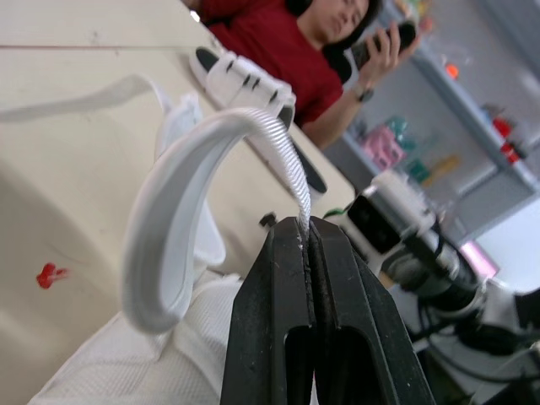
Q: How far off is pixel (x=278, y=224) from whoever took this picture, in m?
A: It's about 0.083m away.
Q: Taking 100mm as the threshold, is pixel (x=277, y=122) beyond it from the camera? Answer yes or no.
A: no
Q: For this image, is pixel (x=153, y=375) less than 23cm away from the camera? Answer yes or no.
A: yes
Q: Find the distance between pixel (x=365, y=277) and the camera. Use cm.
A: I'd estimate 7.1cm.
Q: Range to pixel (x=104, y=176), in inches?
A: Roughly 8.3in from the viewpoint.
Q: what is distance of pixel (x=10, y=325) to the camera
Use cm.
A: Roughly 12.6cm from the viewpoint.
